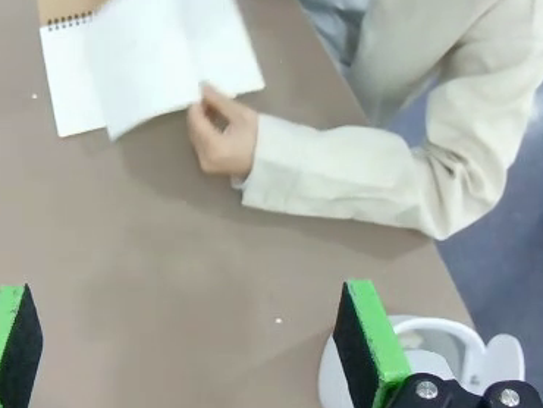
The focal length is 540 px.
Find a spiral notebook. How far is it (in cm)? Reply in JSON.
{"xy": [131, 55], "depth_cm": 59.3}
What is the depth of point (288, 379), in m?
0.553
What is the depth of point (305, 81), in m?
0.633
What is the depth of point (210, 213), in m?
0.581
